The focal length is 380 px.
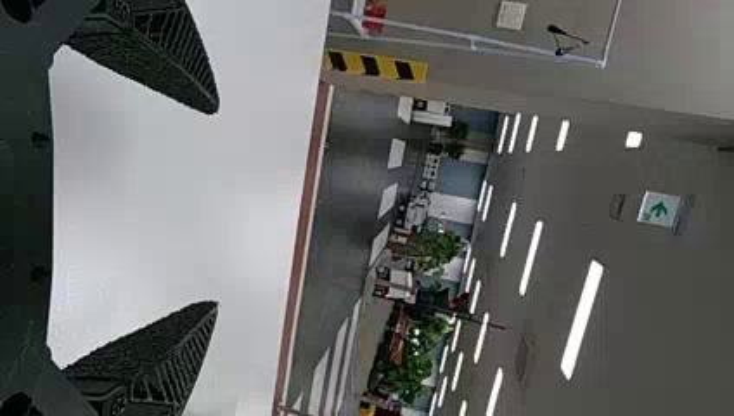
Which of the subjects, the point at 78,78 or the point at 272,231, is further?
the point at 272,231

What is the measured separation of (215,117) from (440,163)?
14.068 meters

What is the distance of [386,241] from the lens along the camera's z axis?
8.609m

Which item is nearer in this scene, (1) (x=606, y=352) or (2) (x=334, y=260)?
(1) (x=606, y=352)

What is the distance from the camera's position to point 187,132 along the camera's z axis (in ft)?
0.967

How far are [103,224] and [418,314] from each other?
12.306 metres

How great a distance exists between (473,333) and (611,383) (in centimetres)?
643.2

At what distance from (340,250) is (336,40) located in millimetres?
2929

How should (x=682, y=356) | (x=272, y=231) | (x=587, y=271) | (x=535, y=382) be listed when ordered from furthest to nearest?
(x=535, y=382), (x=587, y=271), (x=682, y=356), (x=272, y=231)

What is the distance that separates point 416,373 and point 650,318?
8.123 meters

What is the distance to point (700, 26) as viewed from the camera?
1.664m

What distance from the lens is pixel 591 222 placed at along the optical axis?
416.9cm

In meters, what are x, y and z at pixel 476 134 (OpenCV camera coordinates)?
(3.939, -2.591, 13.451)

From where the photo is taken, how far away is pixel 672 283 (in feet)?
8.466

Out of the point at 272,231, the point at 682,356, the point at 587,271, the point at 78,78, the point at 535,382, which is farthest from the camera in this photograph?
the point at 535,382

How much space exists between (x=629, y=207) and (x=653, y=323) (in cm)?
114.1

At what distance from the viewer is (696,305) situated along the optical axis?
2.307 metres

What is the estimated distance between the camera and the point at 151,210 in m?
0.274

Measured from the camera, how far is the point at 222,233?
14.64 inches

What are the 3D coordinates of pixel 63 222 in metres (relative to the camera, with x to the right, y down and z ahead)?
(-0.173, 0.009, 0.211)

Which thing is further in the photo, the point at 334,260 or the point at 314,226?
the point at 334,260

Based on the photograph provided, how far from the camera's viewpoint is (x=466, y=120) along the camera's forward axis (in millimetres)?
13373

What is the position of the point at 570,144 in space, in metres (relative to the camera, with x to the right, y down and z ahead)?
(2.996, -0.911, 5.497)
